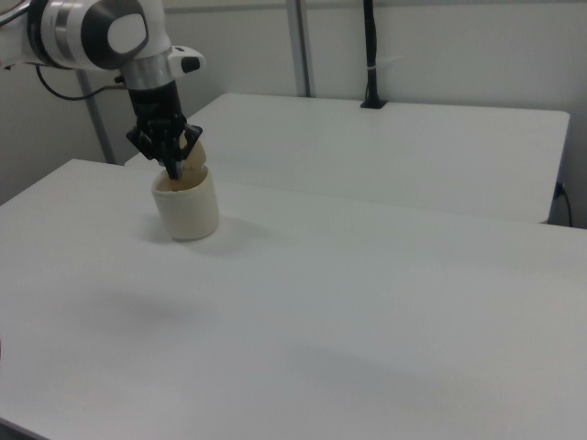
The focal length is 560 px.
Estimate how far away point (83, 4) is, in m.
0.720
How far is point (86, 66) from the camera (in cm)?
75.1
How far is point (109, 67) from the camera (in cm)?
75.6
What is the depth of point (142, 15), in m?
0.774
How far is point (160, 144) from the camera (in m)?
0.949
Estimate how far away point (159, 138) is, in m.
0.935
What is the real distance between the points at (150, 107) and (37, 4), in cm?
20.7
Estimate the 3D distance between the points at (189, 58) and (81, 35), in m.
0.193
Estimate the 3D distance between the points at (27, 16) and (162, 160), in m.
0.303
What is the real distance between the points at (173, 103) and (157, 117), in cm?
3.5
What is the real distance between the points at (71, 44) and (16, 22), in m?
0.091
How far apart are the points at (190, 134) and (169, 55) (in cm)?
13.4
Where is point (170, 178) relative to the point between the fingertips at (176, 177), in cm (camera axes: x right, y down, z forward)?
-0.9, 0.2, -1.0
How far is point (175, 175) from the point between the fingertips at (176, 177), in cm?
1.6
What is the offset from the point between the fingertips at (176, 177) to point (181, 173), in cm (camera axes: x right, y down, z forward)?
1.1, -0.5, -1.5
